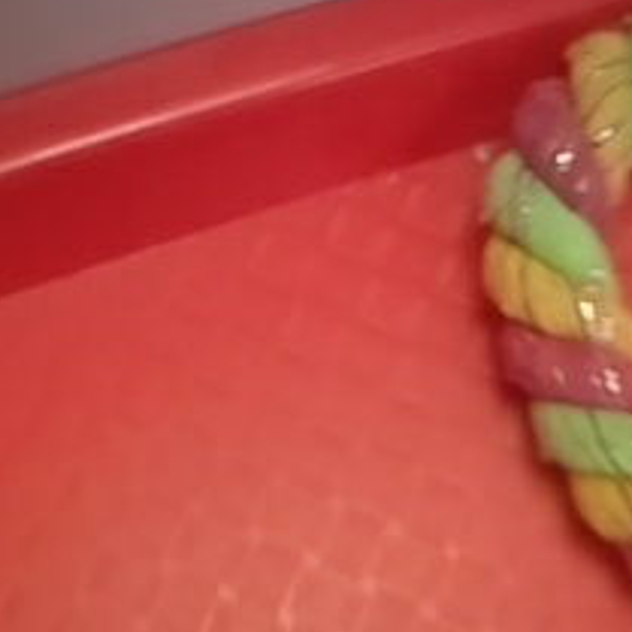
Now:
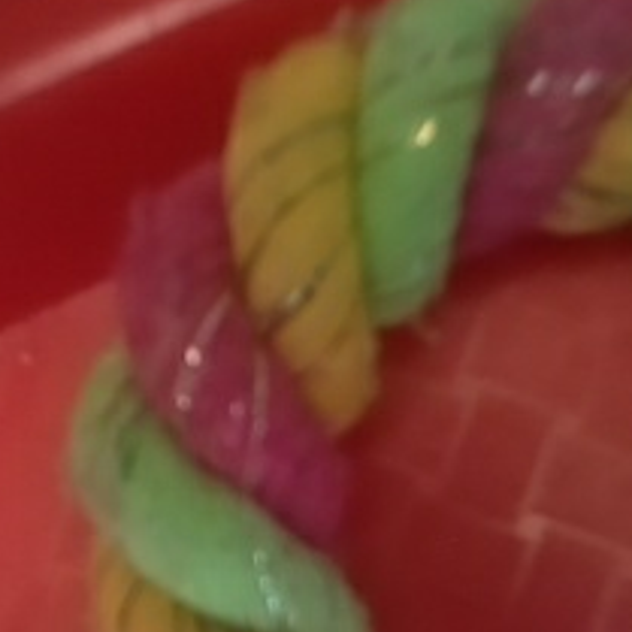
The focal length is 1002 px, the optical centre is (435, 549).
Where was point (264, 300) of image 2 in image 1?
[592, 134]
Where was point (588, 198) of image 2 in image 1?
out of view
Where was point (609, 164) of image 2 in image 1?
out of view
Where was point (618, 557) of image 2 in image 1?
out of view
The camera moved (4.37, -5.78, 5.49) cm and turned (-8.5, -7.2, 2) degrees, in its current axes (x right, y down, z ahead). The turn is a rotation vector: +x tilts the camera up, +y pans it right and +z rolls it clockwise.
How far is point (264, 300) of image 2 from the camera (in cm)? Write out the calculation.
Match in image 1: (592, 134)
Lens distortion: too large to triangulate
Depth ≈ 6.0 cm
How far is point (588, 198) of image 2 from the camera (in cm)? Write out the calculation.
Match in image 1: out of view, so can't triangulate
Depth ≈ 6.6 cm
